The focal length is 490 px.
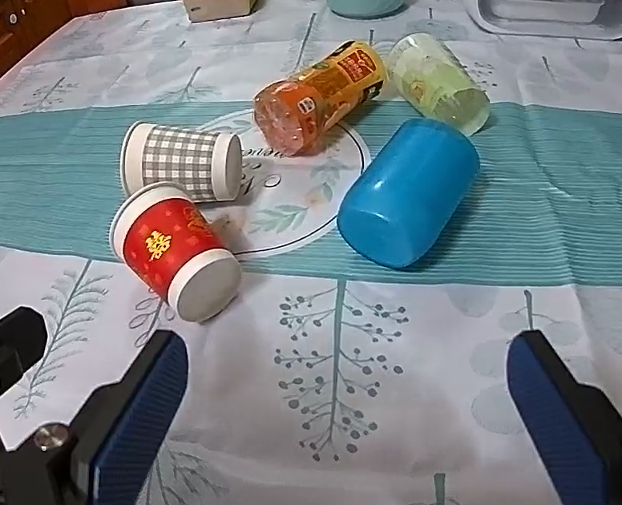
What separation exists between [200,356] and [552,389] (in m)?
0.250

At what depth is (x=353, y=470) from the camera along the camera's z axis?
0.819 ft

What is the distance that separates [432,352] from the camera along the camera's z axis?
291mm

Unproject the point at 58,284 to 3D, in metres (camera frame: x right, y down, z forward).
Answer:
(-0.206, 0.030, 0.363)

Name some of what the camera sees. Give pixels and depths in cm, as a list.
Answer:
- red paper cup (175, 251): 29.5 cm
- pale green cup (438, 82): 39.5 cm
- blue plastic cup (410, 192): 30.8 cm
- grey checked paper cup (182, 158): 35.9 cm
- orange bottle (319, 106): 40.2 cm

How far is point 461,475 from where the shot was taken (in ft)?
0.780

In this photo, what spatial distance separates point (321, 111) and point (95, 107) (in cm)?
31.4

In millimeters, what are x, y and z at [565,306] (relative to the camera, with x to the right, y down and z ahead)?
(169, 40, 296)

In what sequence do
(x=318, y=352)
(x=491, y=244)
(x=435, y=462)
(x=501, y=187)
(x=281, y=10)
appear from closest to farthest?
1. (x=435, y=462)
2. (x=318, y=352)
3. (x=491, y=244)
4. (x=501, y=187)
5. (x=281, y=10)

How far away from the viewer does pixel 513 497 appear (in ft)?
0.734

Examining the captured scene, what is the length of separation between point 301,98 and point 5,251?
0.309 meters

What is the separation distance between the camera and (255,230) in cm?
37.9

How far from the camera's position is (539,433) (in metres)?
0.099

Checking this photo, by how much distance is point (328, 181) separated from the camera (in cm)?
40.3

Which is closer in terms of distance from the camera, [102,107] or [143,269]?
[143,269]

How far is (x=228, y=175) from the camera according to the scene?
0.365m

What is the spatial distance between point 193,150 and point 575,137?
34.4 centimetres

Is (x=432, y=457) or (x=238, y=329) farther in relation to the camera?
(x=238, y=329)
